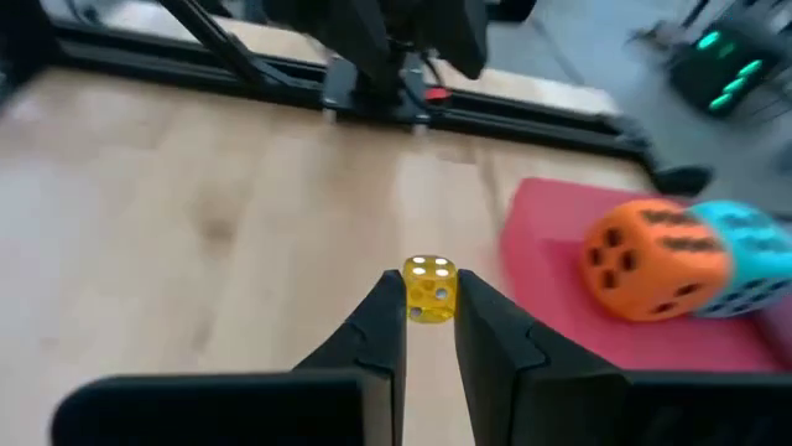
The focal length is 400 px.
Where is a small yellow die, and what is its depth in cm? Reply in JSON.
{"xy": [430, 270], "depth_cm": 10.3}
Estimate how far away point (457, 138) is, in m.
0.49
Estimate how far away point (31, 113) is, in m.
0.37
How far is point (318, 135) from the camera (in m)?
0.44
